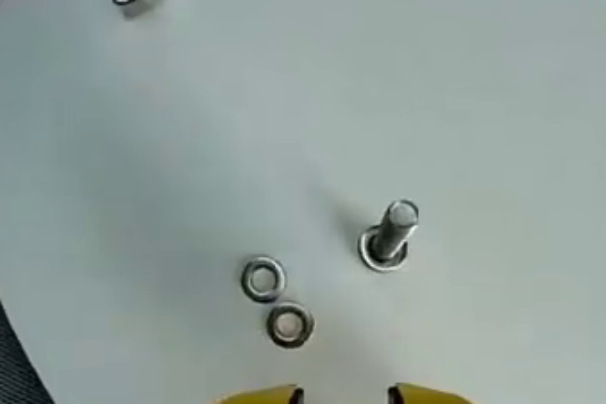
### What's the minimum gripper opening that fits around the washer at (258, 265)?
2.0cm

